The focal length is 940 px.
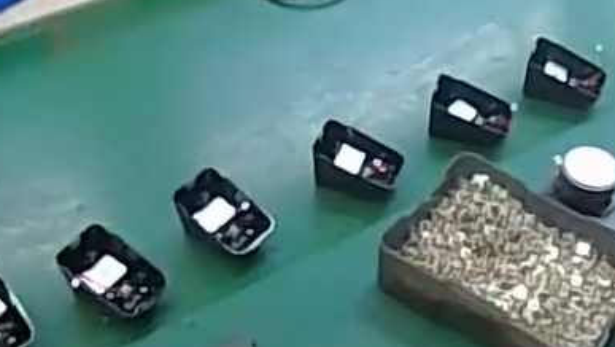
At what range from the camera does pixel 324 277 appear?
0.652 metres

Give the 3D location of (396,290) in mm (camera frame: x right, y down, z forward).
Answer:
(61, 80, 640)

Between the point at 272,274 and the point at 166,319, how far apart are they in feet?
0.259

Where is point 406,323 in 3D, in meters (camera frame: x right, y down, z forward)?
(0.067, 0.102, 0.628)

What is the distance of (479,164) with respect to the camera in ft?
2.245

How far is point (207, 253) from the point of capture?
26.52 inches

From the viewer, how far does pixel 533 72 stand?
80.4 cm

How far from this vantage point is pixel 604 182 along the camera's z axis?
0.683 meters

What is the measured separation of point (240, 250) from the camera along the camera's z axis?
67.3 cm

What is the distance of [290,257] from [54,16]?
42.1 cm

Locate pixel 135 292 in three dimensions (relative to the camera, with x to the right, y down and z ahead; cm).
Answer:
(-11.7, 8.1, 64.6)

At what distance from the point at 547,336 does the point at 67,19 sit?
59.0 centimetres

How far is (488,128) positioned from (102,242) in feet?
1.064

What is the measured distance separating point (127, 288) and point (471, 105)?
0.318 m

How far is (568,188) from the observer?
0.694 m

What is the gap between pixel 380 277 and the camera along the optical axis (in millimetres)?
648

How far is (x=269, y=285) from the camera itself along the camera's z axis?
64.7cm
